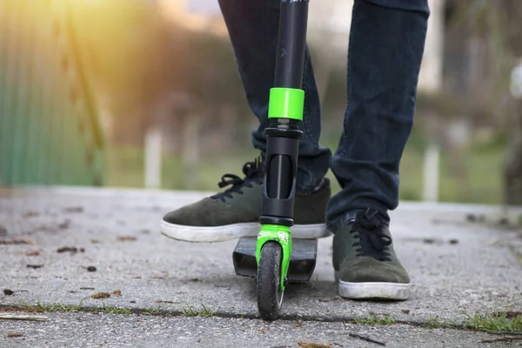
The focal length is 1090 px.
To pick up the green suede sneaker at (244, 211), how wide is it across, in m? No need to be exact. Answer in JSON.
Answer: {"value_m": 0.1}
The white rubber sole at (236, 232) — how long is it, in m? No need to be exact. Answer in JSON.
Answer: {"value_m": 0.3}
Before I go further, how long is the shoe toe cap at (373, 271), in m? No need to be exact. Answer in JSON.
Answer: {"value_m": 0.1}
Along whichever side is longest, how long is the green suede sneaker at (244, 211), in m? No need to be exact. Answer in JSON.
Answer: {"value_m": 0.3}
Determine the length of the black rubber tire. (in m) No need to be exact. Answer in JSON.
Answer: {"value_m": 0.1}
